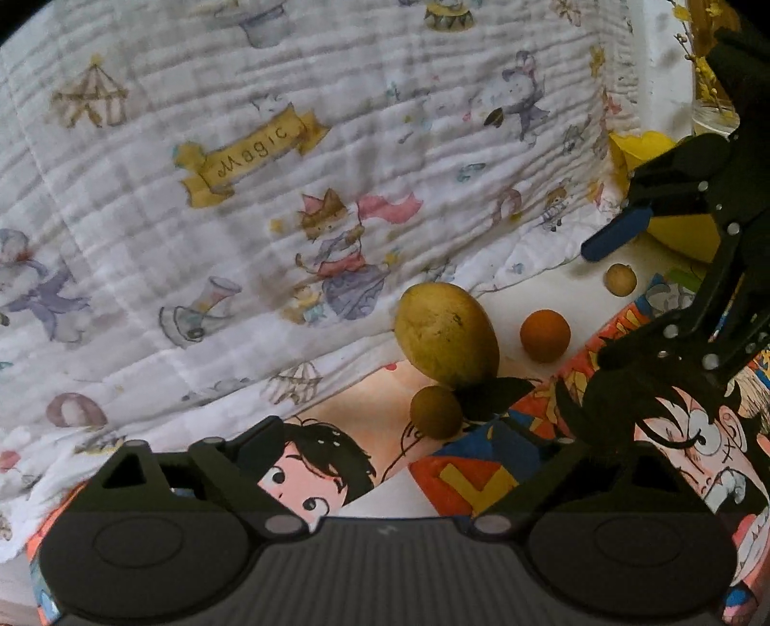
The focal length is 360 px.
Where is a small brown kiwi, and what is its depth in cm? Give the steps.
Location: (435, 411)
Edge pixels: (422, 388), (448, 439)
Size in the image = √((448 − 422)² + (439 − 388)²) = 57 px
Actual size ≈ 3.1 cm
Depth = focal length × actual size ÷ size in the image = 360 × 3.1 ÷ 57 = 19.6 cm
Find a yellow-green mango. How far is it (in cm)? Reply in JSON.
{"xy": [447, 332], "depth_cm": 18.8}
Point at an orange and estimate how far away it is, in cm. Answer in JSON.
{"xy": [545, 335], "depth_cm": 20.7}
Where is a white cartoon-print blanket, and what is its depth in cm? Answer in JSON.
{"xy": [240, 193], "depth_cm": 14.2}
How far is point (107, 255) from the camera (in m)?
0.119
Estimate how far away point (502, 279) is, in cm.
27.0
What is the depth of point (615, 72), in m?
0.239
